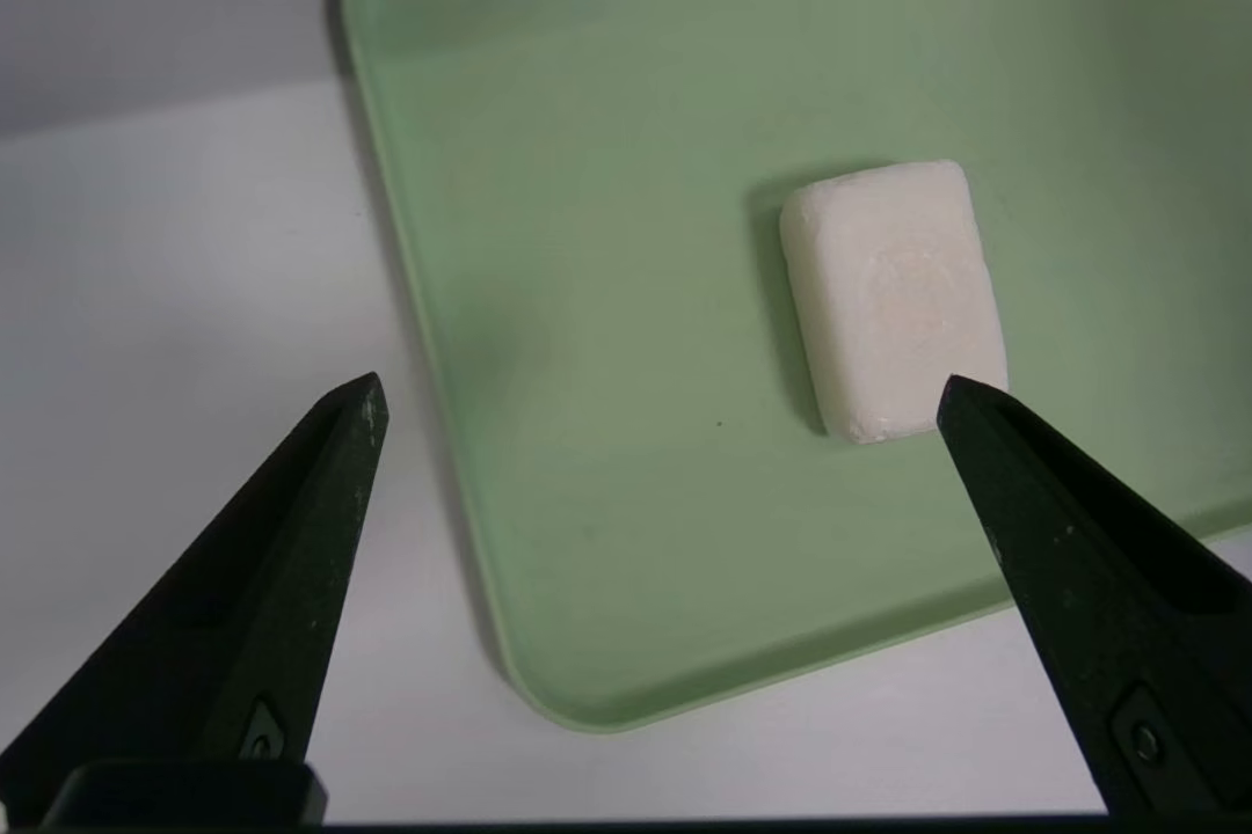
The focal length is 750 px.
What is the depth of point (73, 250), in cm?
22.8
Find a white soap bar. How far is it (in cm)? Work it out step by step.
Pixel: (893, 300)
Edge pixels: (865, 171), (923, 431)
Size in pixels = √((923 − 865)² + (431 − 171)²) = 266 px
Real size ≈ 8.5 cm
Distance from the camera = focal length × real size / size in pixels = 750 × 8.5 / 266 = 24.0 cm
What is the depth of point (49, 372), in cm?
22.6
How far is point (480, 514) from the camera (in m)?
0.24
